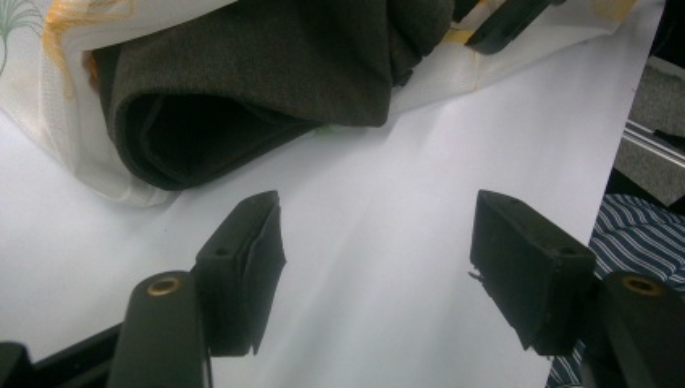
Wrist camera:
The garment at (267, 65) sits 14.5 cm from the camera.
The range from the camera to the point at (351, 165) is 19.6 cm.
A straight line from the point at (399, 91) to the garment at (267, 65) would be 10.1 cm long.
The point at (183, 254) sits 16.8 cm from the camera.
Of the point at (619, 130) and the point at (123, 351), the more distant from the viewpoint is the point at (619, 130).
From where the picture was taken, the point at (399, 91) is about 22.0 cm away.
